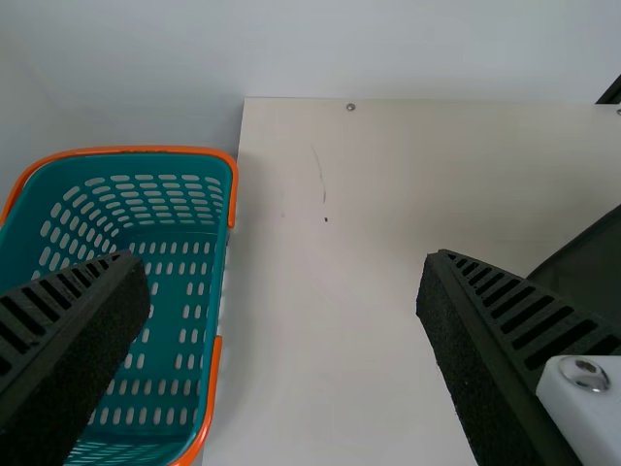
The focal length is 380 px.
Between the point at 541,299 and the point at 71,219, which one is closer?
the point at 541,299

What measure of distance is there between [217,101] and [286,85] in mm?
120

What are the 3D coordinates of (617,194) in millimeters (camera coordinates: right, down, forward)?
(433, -46, 529)

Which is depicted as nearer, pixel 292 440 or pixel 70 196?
pixel 292 440

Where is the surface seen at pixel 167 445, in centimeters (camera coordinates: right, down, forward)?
(-15.8, 24.0, 41.4)

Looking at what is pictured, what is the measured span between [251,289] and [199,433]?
17.8 centimetres

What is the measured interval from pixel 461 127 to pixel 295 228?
12.24 inches

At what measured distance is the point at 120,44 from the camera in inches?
21.04

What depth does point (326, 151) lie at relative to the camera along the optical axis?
560 millimetres

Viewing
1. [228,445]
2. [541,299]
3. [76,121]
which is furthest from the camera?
[76,121]

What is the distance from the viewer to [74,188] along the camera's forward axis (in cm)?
49.6

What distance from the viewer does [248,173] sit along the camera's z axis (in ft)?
1.778

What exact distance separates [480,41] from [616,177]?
27.8cm

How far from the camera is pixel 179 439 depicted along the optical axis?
44.6 centimetres

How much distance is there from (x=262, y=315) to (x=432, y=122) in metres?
0.391

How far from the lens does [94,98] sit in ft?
2.037

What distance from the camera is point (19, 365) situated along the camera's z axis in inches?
2.70

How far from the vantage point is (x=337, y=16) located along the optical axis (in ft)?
1.631

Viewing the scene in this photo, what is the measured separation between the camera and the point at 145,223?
62.1 centimetres

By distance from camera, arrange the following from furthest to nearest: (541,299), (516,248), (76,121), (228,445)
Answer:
(76,121), (516,248), (228,445), (541,299)

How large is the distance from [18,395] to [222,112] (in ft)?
2.073

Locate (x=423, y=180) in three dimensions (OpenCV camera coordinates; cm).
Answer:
(16.1, -6.7, 53.8)

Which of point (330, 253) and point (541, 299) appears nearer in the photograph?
point (541, 299)
